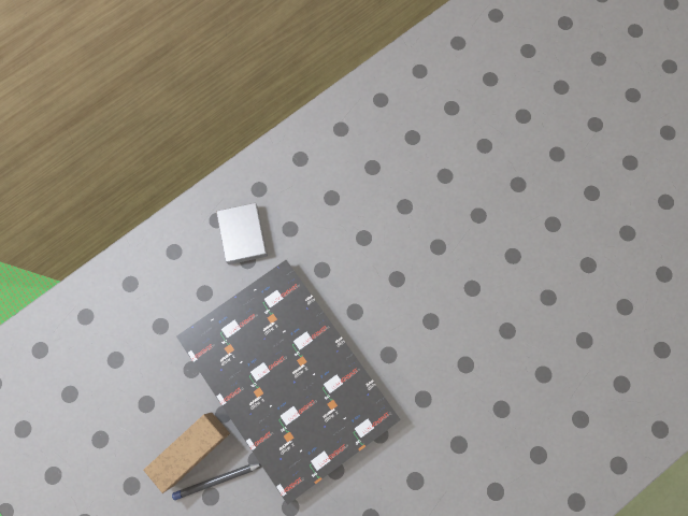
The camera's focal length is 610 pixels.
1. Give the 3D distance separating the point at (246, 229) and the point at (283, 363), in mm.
149 millimetres
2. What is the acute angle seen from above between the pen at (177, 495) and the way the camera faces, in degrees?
72 deg
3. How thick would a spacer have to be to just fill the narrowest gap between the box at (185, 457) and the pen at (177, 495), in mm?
5 millimetres
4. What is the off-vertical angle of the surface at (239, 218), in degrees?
90 deg
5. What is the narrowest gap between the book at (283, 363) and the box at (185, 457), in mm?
12 millimetres
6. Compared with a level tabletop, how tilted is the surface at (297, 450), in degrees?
0 deg
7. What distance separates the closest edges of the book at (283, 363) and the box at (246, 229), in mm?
18 millimetres
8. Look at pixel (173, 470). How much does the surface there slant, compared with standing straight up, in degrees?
90 deg
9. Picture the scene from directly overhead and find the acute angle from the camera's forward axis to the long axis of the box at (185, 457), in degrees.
49 deg
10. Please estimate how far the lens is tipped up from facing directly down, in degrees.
11 deg
